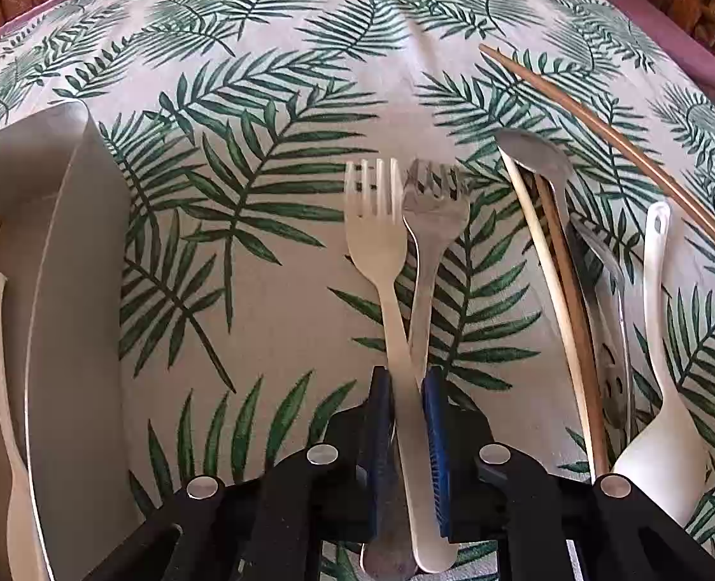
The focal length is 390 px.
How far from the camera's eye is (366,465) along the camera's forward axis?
79mm

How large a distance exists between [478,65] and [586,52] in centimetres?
13.8

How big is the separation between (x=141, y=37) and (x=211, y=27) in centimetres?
6.7

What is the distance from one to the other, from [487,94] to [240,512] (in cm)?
23.6

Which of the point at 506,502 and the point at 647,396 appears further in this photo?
the point at 647,396

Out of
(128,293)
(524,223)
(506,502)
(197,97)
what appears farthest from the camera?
(197,97)

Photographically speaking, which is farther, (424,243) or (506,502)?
(424,243)

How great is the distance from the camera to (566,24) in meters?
0.277

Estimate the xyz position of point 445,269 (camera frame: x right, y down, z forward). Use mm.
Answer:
(35, -8, 152)

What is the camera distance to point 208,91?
197 millimetres

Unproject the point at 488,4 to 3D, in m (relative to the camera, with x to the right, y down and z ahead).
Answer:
(0.112, -0.264, 0.275)

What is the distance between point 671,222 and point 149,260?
0.898 ft

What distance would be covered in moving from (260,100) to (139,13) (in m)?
0.232

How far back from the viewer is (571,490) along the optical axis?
0.066 meters

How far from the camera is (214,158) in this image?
0.570ft

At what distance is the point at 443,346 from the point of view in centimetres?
13.9

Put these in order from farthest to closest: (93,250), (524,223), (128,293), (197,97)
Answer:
(197,97) → (524,223) → (128,293) → (93,250)

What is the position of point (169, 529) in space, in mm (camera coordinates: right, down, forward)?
(-37, 44, 57)

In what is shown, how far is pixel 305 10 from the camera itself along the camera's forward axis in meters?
0.244

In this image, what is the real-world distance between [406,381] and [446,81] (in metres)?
0.182

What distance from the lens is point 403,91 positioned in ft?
0.659

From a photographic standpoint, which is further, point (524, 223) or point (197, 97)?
point (197, 97)

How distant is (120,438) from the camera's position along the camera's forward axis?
0.116m
